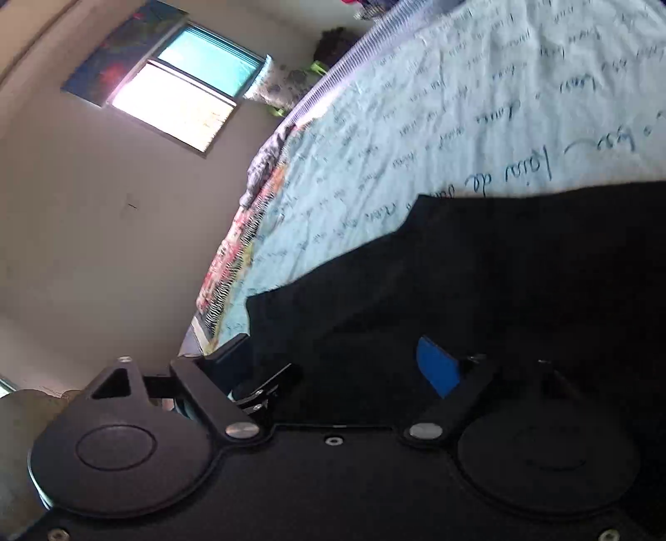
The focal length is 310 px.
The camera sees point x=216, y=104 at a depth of 2.50m.
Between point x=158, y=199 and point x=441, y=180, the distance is 2.67m.
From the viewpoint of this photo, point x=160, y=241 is 2.29m away.
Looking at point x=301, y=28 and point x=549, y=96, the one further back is point x=301, y=28.
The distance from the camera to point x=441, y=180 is 0.22m.
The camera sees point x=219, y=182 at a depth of 2.49m.
